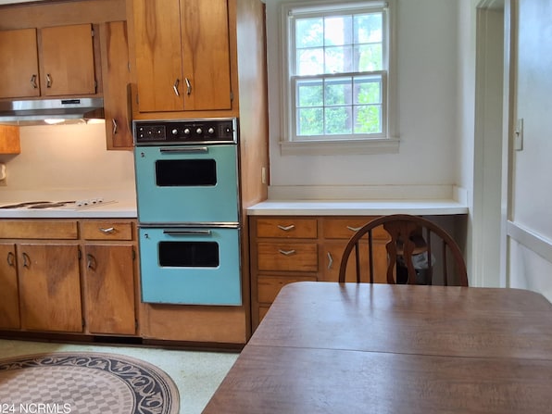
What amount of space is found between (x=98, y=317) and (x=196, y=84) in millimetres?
1592

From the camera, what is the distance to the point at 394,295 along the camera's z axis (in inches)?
54.0

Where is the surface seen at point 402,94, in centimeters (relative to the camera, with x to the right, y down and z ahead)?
(87, -78, 310)

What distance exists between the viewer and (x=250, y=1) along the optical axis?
2.84 metres

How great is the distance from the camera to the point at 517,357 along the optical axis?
3.09 feet

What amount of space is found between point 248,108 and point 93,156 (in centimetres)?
138

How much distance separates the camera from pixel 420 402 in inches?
30.8

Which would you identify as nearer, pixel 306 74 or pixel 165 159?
pixel 165 159

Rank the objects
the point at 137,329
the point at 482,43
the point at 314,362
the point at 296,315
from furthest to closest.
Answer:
the point at 137,329, the point at 482,43, the point at 296,315, the point at 314,362

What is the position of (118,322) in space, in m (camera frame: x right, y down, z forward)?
(-1.01, 0.74, 2.85)

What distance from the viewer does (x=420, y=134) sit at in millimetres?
3099

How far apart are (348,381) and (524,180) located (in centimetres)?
121

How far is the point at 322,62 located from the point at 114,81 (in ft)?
4.75

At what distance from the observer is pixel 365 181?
320 cm

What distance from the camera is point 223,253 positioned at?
8.68ft

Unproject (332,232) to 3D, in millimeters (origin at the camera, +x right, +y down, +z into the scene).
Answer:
(330, 152, 2640)

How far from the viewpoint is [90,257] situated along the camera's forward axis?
112 inches

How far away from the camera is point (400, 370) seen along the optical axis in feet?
2.94

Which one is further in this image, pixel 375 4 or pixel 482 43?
pixel 375 4

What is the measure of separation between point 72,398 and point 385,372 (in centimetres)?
191

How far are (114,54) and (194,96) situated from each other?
2.50 ft

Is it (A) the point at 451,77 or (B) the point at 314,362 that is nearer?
(B) the point at 314,362

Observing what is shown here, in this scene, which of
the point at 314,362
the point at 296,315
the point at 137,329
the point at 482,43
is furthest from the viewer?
the point at 137,329
